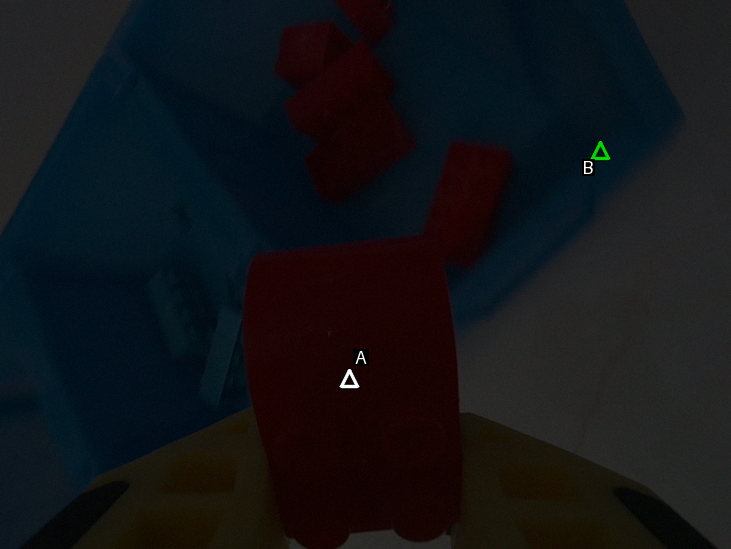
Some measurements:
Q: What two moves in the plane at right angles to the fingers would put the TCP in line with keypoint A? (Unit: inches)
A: left: 0.1 in, up: 1.2 in
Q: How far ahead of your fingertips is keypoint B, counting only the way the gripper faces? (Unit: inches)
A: 4.4 in
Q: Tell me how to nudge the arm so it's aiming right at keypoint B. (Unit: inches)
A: right: 3.6 in, up: 1.5 in
